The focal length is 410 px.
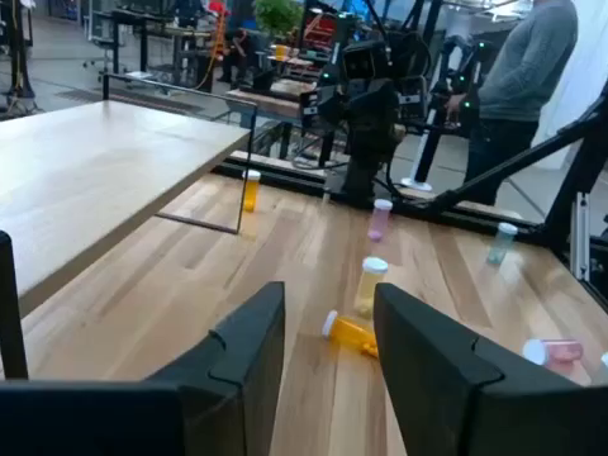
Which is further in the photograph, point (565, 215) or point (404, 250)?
point (565, 215)

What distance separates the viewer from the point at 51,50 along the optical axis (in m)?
4.99

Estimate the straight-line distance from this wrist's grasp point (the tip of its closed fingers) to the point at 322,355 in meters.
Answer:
0.29

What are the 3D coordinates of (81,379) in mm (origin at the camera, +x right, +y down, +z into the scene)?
(-172, 117, 311)

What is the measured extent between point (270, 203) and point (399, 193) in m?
0.25

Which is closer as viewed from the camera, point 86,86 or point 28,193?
point 28,193

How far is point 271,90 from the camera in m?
1.97

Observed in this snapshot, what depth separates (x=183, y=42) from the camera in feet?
14.20

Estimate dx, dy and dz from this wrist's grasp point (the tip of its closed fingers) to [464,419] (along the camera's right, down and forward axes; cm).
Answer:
(1.6, 0.9, -4.7)

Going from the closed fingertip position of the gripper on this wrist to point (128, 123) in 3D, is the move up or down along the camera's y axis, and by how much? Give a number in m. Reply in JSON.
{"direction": "up", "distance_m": 0.133}

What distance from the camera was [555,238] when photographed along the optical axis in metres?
0.74

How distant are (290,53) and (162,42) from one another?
295.4cm

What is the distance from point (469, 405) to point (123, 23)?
527.9 centimetres

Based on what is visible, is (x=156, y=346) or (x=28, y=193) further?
(x=156, y=346)

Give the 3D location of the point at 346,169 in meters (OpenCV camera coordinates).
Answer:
(0.080, -0.111, 0.780)

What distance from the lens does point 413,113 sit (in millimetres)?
596

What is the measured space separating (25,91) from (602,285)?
4284 mm

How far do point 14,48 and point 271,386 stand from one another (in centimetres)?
461.6

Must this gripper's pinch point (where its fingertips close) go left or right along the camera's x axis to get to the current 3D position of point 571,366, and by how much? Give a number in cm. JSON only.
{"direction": "right", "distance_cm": 28.0}

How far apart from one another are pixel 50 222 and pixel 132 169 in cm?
10.5

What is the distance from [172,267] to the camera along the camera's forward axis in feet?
1.55

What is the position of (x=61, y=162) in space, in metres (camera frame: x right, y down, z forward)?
(-0.184, -0.049, 0.307)

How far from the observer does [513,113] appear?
1547 millimetres

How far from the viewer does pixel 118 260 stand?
467 millimetres

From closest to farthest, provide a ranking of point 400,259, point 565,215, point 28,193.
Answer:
point 28,193 → point 400,259 → point 565,215

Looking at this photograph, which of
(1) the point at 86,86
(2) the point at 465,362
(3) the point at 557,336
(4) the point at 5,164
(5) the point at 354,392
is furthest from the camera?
(1) the point at 86,86

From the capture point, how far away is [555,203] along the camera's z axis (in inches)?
28.23
